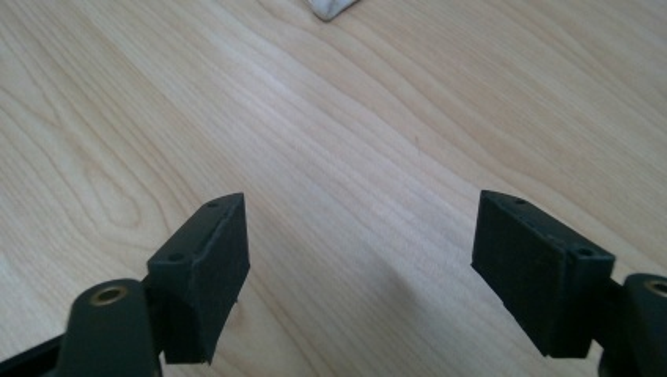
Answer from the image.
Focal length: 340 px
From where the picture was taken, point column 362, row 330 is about 12 cm away.
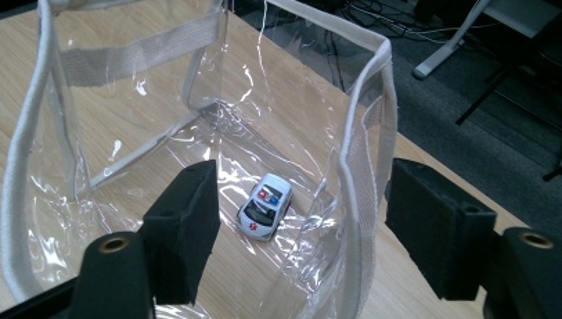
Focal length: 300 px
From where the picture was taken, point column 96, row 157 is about 32 cm away.
